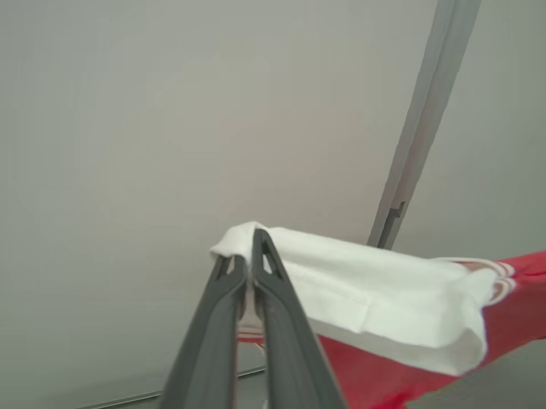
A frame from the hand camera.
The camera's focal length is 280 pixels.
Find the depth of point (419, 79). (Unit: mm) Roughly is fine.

Approx. 389 mm.

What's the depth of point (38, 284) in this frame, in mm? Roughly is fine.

Approx. 368 mm.

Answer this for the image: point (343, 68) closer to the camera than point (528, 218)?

Yes.

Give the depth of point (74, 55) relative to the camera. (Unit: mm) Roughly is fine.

Approx. 256 mm.

